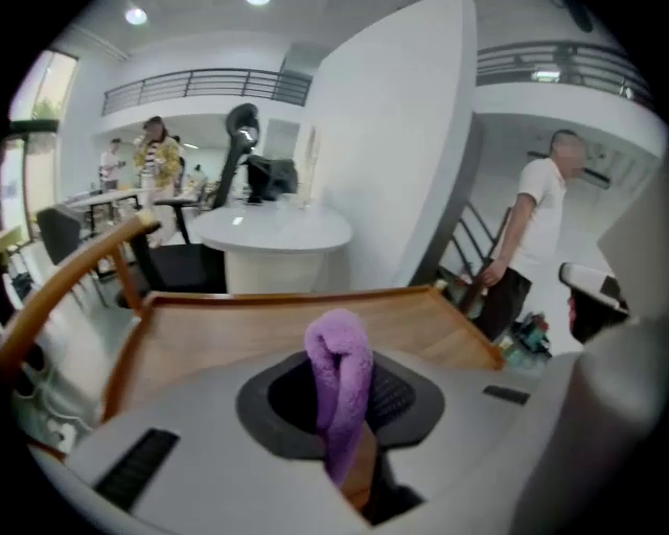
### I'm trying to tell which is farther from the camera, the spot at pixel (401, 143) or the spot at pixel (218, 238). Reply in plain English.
The spot at pixel (401, 143) is the more distant one.

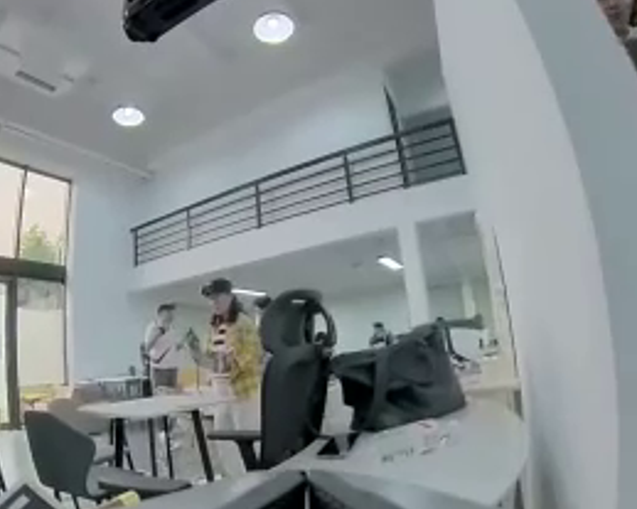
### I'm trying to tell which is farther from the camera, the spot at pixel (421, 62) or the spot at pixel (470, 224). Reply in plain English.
The spot at pixel (421, 62) is the more distant one.

